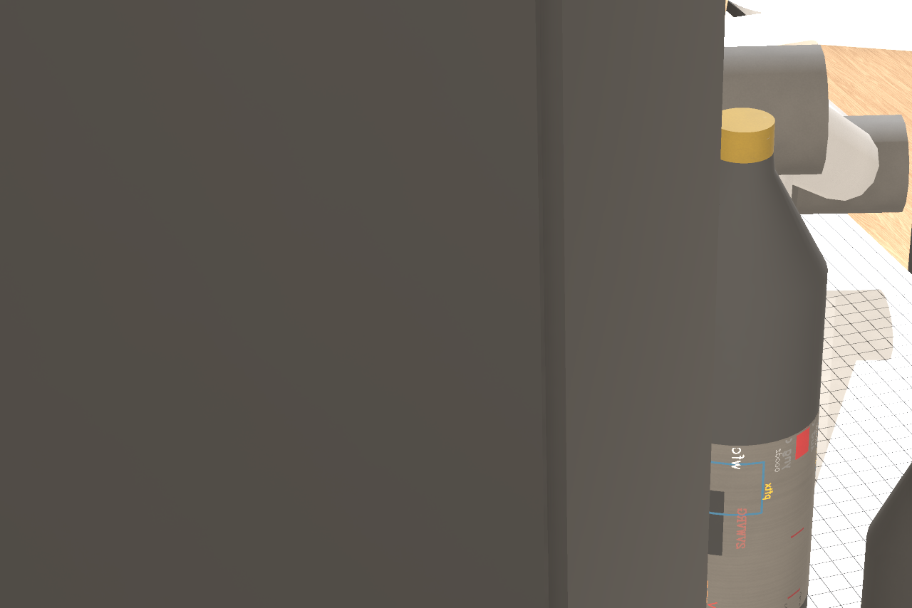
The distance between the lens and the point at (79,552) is 33.5 in.
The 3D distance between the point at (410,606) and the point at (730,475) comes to 10.3 in.
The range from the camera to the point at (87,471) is 32.5 in.
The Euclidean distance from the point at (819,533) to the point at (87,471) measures 20.2 in.
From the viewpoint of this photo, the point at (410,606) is 30.6 in away.
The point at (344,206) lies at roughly 27.7 in from the camera.
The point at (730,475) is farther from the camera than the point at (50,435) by 6.4 in.
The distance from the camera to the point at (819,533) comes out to 46.3 in.
